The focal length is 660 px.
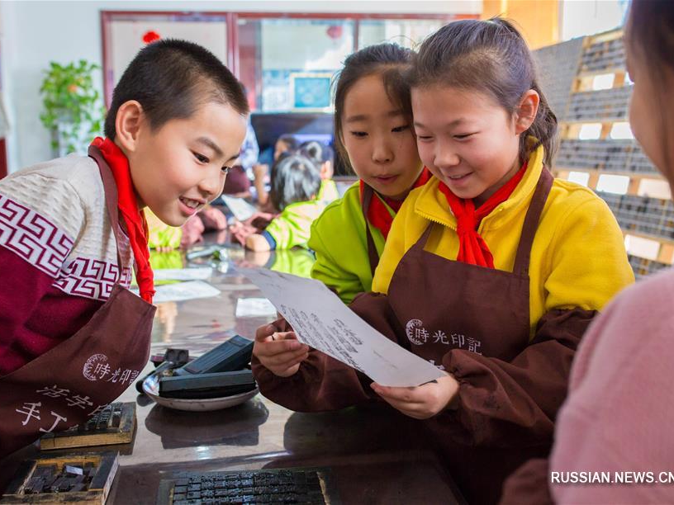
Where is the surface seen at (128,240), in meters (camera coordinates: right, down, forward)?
(-0.33, -0.02, 1.03)

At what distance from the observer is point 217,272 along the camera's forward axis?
7.28ft

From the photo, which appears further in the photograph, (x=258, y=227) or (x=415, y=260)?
(x=258, y=227)

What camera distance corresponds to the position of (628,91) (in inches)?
101

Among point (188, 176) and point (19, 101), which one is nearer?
point (188, 176)

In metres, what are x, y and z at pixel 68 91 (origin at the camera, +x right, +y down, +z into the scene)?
(-2.47, -1.49, 6.11)

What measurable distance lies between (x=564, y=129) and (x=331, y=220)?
79.5 inches

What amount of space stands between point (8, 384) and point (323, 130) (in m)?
3.88

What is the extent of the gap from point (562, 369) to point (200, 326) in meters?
0.93

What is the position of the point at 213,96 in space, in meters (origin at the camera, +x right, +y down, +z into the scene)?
(-0.20, -0.26, 1.09)

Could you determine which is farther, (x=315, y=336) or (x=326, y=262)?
(x=326, y=262)

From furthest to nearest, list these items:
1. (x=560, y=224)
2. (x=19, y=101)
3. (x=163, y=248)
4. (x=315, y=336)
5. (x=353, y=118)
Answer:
1. (x=19, y=101)
2. (x=163, y=248)
3. (x=353, y=118)
4. (x=560, y=224)
5. (x=315, y=336)

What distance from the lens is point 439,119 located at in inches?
39.4

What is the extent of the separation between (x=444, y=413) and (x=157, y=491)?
1.22ft

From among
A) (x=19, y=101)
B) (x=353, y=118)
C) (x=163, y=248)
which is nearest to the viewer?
(x=353, y=118)

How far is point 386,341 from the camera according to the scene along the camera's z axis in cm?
81

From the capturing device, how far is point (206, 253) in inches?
99.3

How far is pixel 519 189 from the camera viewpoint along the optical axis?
1.00 metres

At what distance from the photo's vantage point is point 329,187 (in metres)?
3.25

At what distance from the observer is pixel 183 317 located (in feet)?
5.36

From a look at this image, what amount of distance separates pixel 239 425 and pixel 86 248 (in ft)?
1.15

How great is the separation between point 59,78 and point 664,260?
18.3 feet

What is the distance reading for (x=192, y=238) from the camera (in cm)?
287
